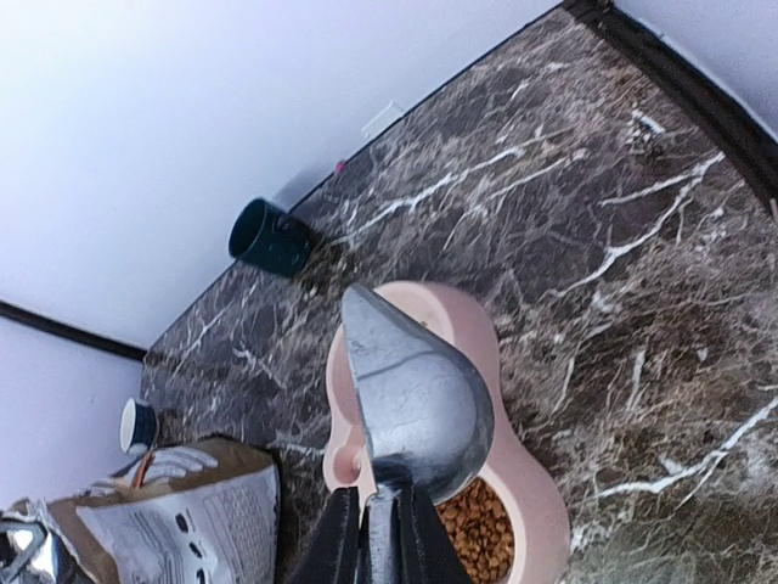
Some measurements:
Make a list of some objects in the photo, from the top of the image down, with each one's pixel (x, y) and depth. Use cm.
- dark green cup: [264, 236]; 49.6 cm
- pink pet bowl: [535, 507]; 23.2 cm
- brown kibble: [477, 523]; 27.1 cm

